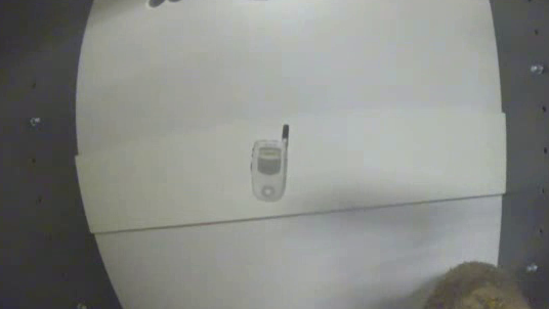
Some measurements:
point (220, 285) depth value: 46.9 cm
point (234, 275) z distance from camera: 46.3 cm
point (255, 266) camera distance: 45.6 cm
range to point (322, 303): 45.2 cm
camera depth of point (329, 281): 44.6 cm
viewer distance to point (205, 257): 46.4 cm
